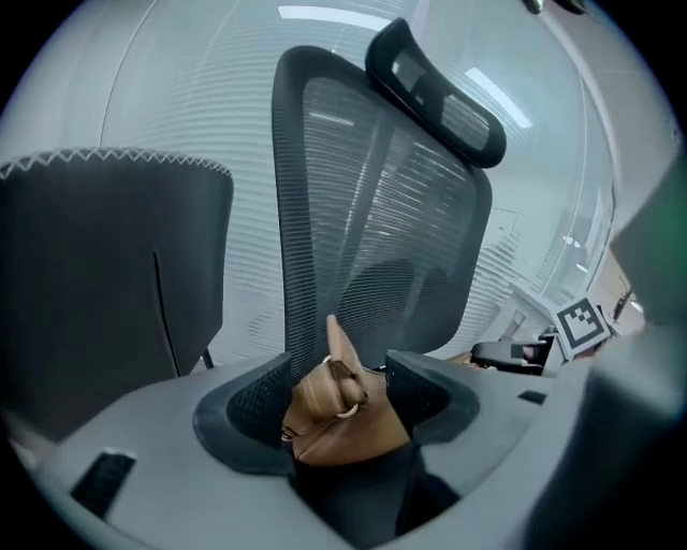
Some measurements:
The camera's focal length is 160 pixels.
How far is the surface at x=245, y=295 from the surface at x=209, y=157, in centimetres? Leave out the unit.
26.9
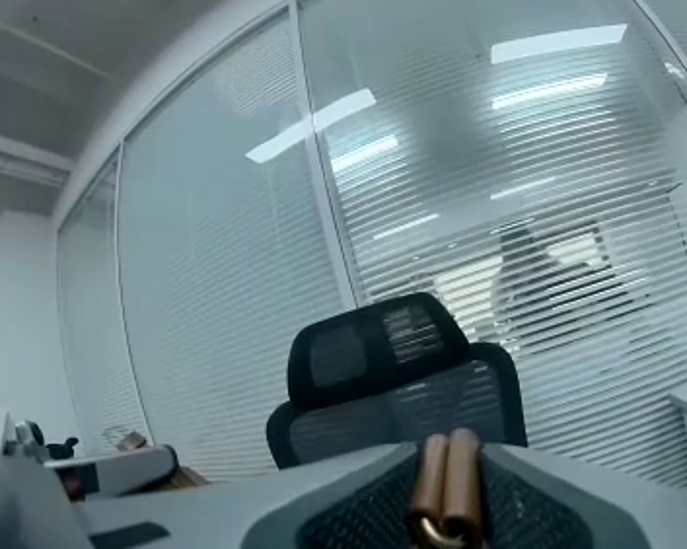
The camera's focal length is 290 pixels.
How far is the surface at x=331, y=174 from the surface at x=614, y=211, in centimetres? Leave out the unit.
72.1
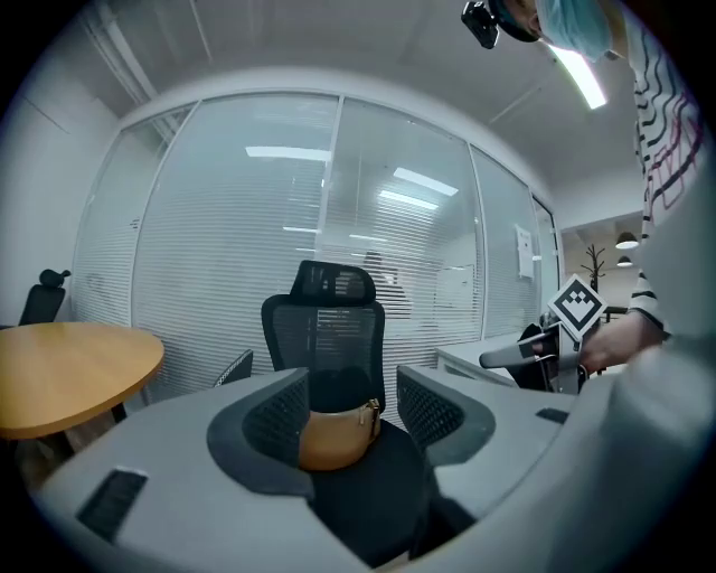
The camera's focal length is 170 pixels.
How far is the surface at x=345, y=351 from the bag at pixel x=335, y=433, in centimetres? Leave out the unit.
30.1
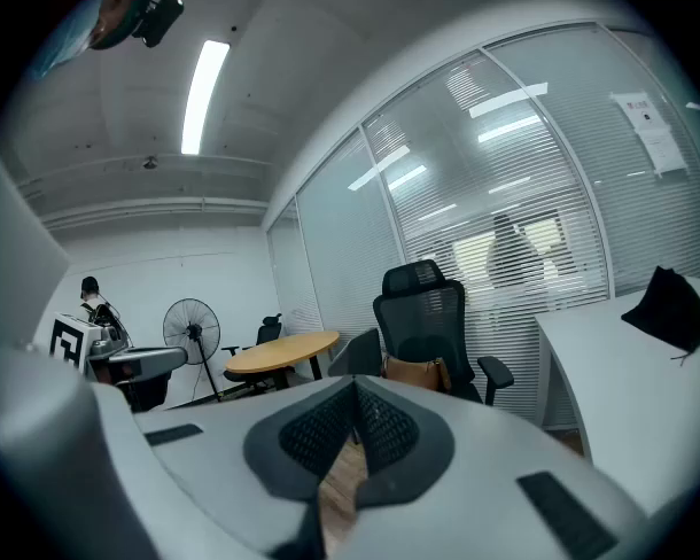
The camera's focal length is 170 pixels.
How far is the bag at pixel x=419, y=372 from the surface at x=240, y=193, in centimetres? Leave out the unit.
340.5
